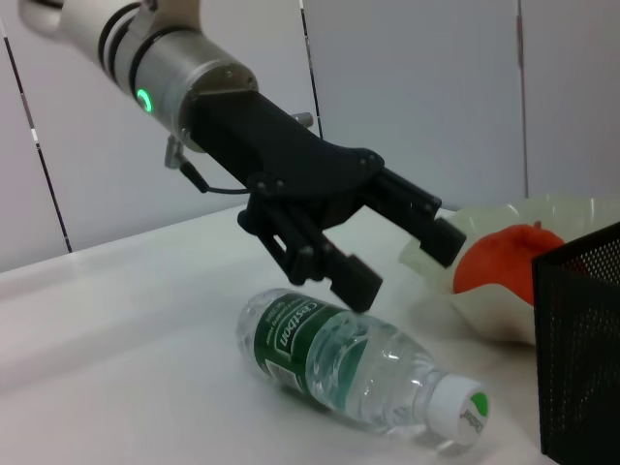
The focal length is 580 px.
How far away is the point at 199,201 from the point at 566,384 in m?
0.68

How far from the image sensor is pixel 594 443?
268 mm

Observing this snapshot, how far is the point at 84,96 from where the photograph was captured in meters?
0.78

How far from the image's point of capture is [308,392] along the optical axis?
353mm

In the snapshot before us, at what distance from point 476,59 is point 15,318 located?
53.7cm

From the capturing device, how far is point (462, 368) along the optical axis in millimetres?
390

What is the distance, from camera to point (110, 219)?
2.725 feet

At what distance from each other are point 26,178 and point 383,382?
2.088ft

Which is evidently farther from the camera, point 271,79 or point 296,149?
point 271,79

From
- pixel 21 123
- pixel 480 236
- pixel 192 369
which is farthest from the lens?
pixel 21 123

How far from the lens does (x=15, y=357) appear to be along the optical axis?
1.673ft

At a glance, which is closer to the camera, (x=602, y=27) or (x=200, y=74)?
(x=200, y=74)

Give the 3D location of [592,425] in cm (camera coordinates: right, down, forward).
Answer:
(12.4, 8.6, 26.6)

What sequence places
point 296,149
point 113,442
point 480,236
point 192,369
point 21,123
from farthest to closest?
point 21,123 → point 480,236 → point 192,369 → point 113,442 → point 296,149

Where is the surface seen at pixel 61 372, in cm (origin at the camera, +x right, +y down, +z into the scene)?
(-20.3, 11.0, 47.1)

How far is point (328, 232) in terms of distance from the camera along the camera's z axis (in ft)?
2.32

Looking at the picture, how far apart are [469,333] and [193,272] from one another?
328mm

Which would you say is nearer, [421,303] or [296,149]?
[296,149]

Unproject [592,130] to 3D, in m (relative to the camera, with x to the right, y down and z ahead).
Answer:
(0.241, -0.091, 0.519)

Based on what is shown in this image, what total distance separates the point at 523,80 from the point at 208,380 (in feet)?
1.31

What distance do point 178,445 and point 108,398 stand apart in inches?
3.58

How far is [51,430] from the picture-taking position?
394mm

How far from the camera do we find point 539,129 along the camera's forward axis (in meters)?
0.57
